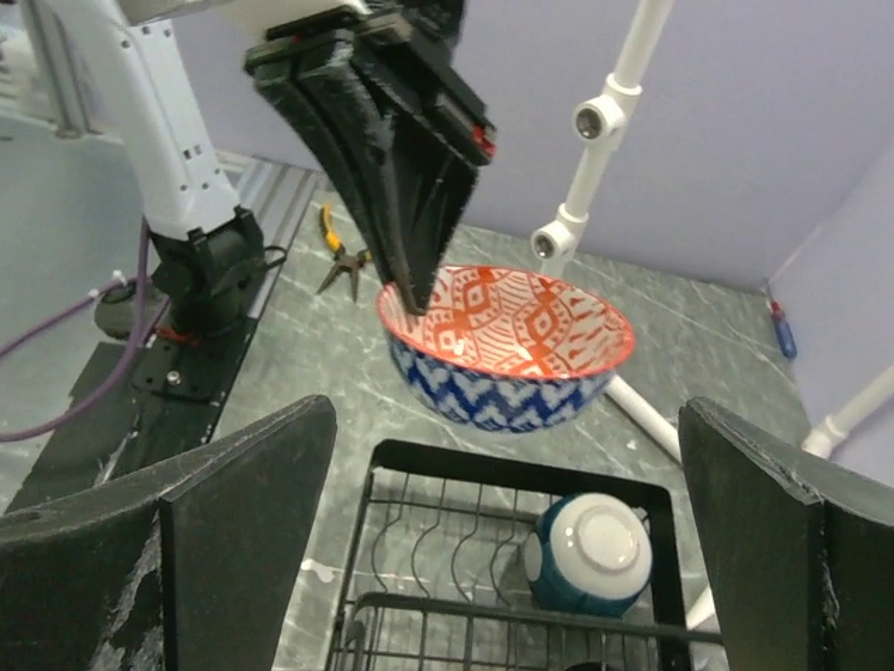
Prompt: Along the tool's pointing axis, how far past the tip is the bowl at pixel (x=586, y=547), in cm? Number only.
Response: 11.1

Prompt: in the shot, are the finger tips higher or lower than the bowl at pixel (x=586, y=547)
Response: higher

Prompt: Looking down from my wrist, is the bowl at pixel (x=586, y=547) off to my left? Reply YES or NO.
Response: NO

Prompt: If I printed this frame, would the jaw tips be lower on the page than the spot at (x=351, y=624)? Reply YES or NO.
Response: NO

